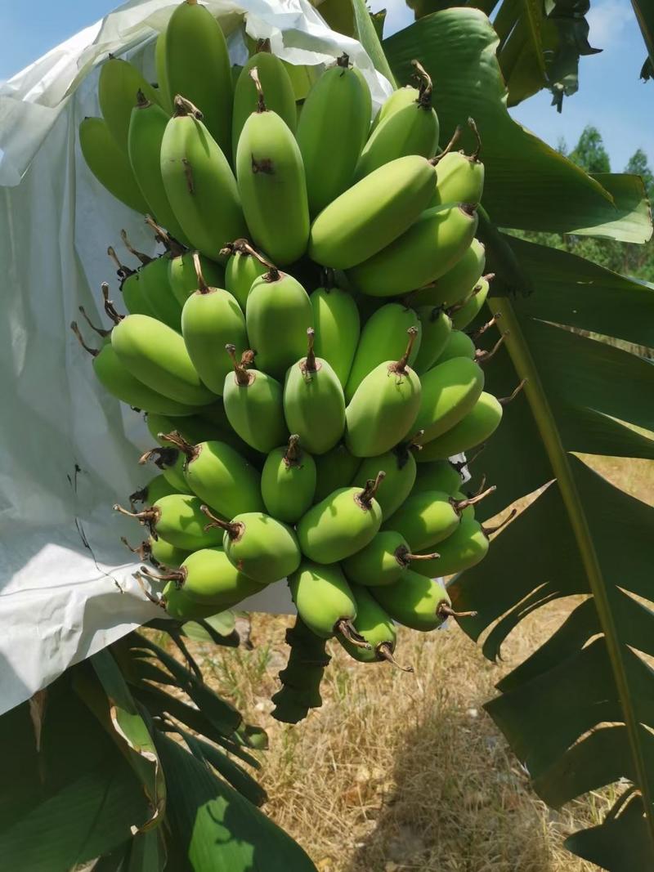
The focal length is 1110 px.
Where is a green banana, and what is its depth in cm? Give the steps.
Pixel: (272, 184)
Edges: (253, 67), (284, 264)
Size in pixels = sqrt((284 - 253)^2 + (264 - 67)^2) = 199 px
Actual size ≈ 11.5 cm
Depth = focal length * actual size / size in pixels = 1110 * 11.5 / 199 = 64.1 cm
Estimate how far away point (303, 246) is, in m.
0.68
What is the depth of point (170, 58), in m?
0.69
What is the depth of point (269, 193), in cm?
63.9
